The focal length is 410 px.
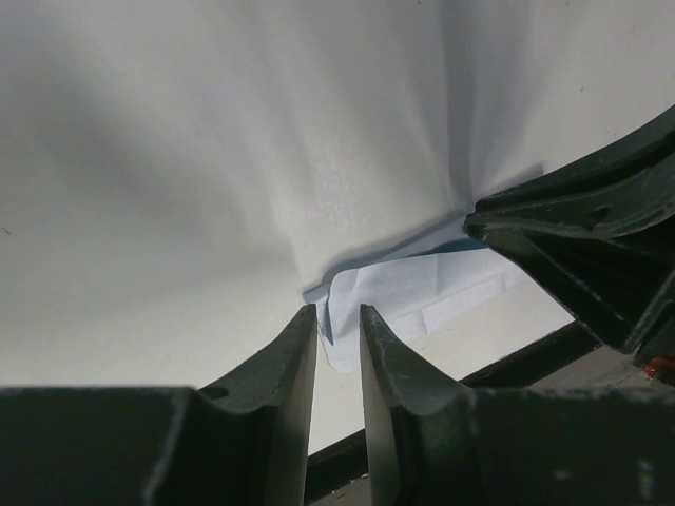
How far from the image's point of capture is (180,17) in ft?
0.393

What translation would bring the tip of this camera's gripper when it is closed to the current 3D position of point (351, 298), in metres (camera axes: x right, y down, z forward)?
(0.007, 0.002, 0.044)

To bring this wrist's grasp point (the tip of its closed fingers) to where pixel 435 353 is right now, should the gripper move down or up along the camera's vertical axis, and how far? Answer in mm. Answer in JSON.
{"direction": "down", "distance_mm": 40}

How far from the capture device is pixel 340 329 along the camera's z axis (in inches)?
7.91

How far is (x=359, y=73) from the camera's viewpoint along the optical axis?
0.148 m

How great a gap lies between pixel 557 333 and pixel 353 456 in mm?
167

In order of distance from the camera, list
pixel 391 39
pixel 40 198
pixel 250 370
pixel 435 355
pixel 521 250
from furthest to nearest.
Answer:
pixel 435 355 > pixel 521 250 > pixel 391 39 > pixel 40 198 > pixel 250 370

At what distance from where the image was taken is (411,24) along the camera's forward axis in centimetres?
14.8

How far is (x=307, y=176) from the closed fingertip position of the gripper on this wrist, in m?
0.050

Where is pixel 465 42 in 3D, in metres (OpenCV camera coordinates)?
(0.049, -0.083, 0.159)

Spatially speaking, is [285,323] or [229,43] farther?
[285,323]

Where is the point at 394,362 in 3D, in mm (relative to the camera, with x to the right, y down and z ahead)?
(12, 23, 91)

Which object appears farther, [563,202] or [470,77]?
[470,77]

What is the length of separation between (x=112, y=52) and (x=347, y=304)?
0.431ft

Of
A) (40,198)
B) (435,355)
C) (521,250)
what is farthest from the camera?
(435,355)

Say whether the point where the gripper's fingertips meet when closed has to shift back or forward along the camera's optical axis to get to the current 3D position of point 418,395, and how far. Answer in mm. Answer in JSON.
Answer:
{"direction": "back", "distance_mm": 78}

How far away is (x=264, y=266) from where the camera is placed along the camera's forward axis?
0.169 metres

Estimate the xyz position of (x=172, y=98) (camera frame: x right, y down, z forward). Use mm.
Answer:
(-53, -49, 128)

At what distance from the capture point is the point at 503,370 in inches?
11.19

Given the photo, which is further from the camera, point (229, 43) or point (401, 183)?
point (401, 183)

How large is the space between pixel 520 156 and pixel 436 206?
0.050 m

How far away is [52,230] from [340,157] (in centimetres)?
10.2

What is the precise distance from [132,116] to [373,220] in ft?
0.326

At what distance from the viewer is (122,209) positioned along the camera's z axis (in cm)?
13.7

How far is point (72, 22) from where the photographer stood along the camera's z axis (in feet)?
0.363

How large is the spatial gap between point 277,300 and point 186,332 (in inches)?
1.56

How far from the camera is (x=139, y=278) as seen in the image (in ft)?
0.493
